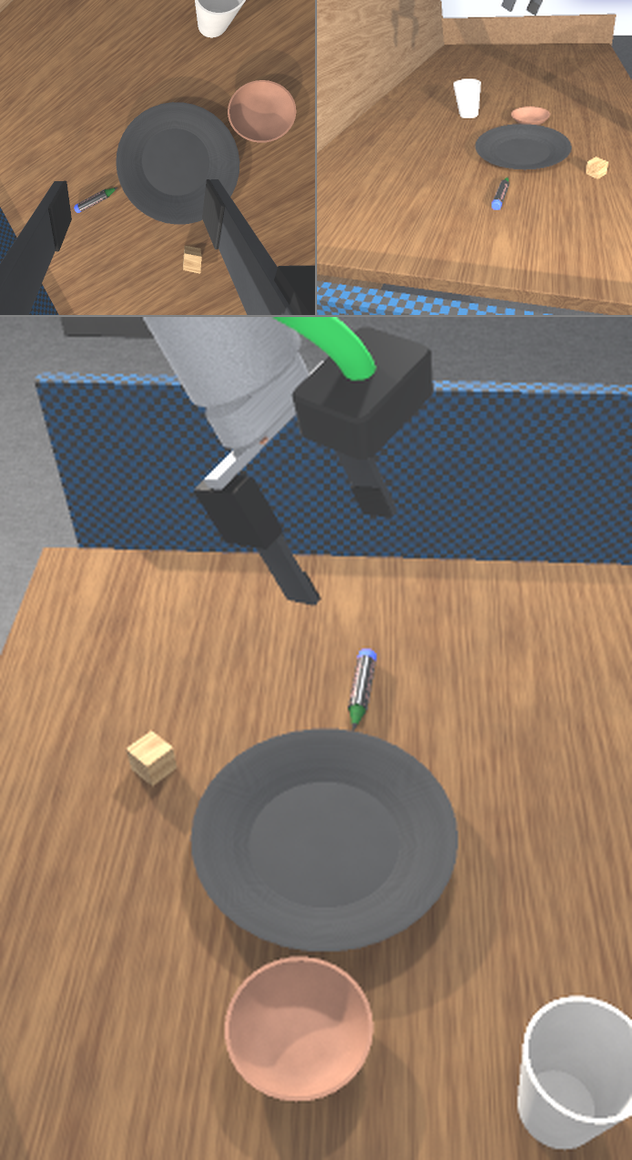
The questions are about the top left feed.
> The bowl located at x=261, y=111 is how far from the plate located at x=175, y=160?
Approximately 0.176 meters
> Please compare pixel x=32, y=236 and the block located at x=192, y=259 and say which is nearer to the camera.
Pixel x=32, y=236
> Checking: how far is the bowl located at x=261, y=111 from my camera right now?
Approximately 0.392 meters
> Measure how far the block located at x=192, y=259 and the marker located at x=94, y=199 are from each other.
Approximately 0.207 meters
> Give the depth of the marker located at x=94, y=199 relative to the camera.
Approximately 0.427 meters
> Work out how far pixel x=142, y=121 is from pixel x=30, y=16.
Approximately 0.356 meters
